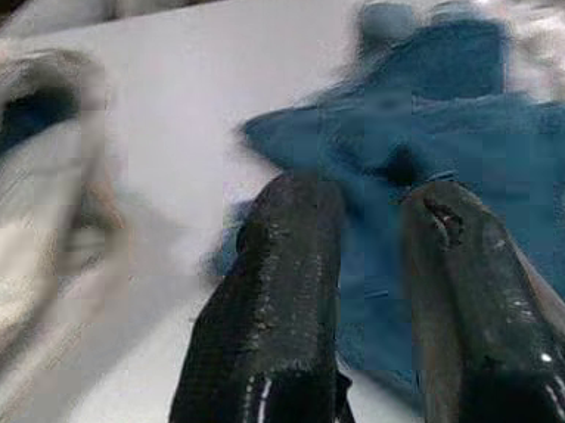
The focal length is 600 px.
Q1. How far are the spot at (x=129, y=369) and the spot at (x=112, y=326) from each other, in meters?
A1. ~0.037 m

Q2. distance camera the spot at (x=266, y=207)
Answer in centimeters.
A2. 8.2 cm or so.

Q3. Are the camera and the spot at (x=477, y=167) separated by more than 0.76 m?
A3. No.

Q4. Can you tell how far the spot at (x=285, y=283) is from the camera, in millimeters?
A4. It's about 67 mm away.

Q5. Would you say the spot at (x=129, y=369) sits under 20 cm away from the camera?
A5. No.

